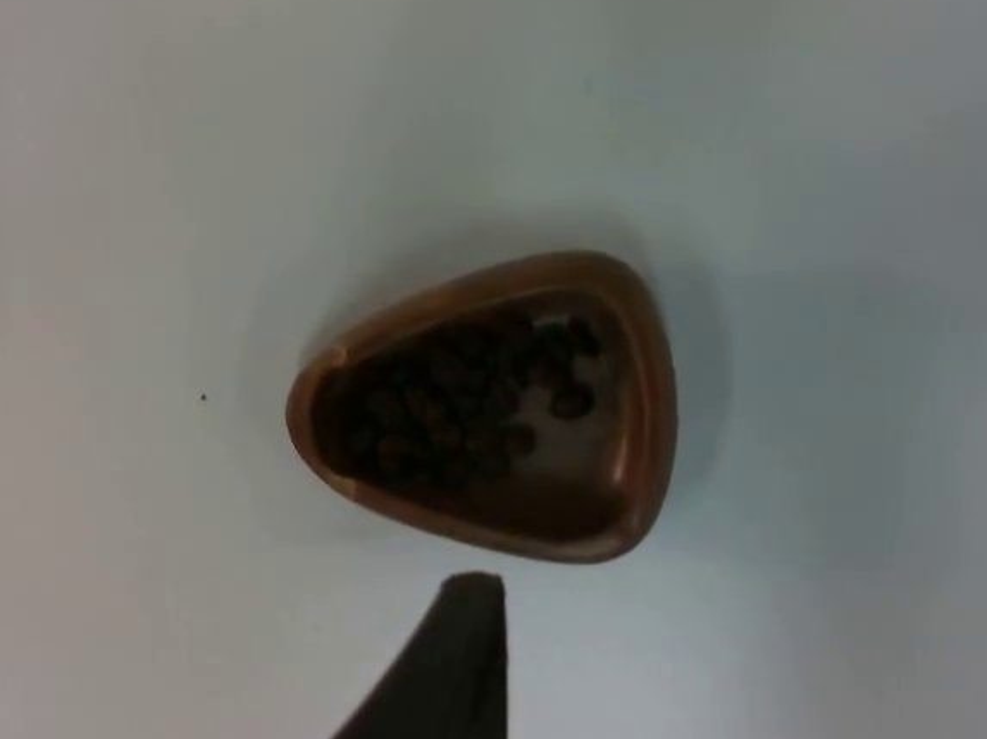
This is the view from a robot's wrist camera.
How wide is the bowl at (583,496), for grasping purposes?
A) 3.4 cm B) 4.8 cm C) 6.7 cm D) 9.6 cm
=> C) 6.7 cm
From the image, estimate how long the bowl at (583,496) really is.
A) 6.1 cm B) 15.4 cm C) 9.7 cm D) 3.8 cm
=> C) 9.7 cm
